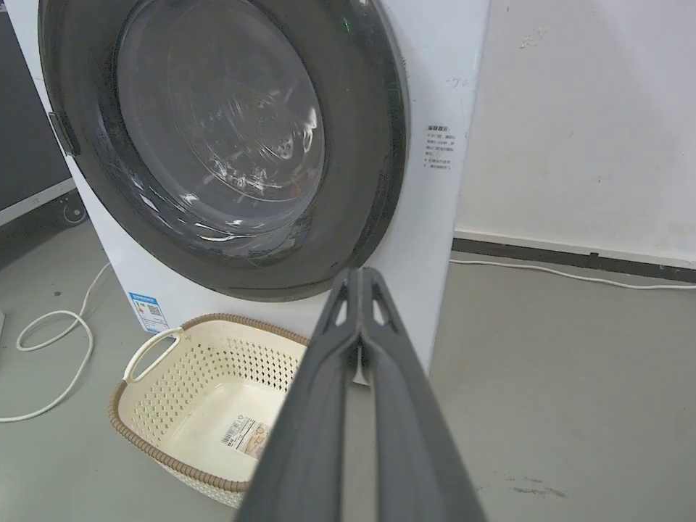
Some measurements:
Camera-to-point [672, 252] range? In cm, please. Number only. 88.3
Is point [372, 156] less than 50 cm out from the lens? yes
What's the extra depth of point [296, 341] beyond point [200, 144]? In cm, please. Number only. 7.9
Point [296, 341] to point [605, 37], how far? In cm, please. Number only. 85.8
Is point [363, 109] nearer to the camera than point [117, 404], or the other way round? point [363, 109]
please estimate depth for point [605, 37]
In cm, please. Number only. 69.3
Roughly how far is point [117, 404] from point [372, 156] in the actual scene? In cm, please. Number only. 48.8
